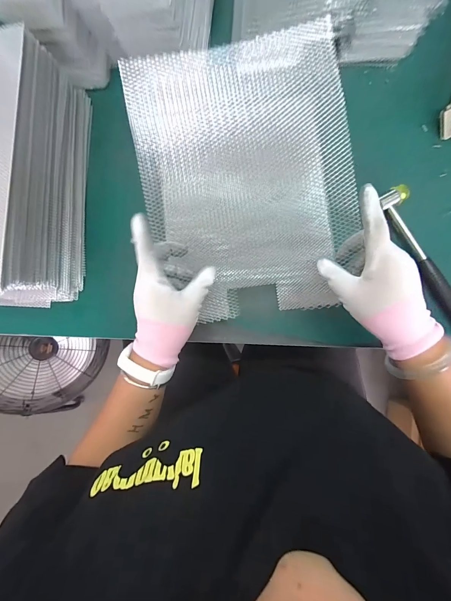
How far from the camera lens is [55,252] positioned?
43.2 centimetres

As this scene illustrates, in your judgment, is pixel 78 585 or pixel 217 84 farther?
pixel 217 84

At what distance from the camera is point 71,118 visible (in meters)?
0.467

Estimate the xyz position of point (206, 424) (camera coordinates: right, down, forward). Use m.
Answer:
(-0.018, 0.122, 0.291)

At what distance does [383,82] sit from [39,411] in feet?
4.133

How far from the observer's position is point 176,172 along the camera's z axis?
1.187 ft

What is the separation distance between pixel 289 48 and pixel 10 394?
3.543ft

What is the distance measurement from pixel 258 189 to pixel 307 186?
6.2 cm

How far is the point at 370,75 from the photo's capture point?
45.9 cm

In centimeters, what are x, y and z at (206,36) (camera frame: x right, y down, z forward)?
(-3.0, -41.5, 46.6)

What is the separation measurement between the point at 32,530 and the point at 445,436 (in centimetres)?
42.3

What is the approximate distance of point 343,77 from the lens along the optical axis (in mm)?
465

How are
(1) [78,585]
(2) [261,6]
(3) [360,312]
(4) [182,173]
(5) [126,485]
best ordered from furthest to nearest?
(2) [261,6], (4) [182,173], (3) [360,312], (5) [126,485], (1) [78,585]

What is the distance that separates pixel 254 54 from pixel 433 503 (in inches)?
18.63

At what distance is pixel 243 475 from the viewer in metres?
0.244

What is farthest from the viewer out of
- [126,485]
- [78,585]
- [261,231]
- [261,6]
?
[261,6]

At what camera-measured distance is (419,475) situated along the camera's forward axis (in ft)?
0.775

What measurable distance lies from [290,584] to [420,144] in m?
0.556

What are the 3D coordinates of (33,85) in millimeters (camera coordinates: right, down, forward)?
(-256, -286, 393)

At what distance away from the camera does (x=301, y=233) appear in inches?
15.42

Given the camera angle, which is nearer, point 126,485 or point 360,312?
point 126,485

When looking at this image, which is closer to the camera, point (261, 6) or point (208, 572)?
point (208, 572)

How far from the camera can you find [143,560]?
19.6cm
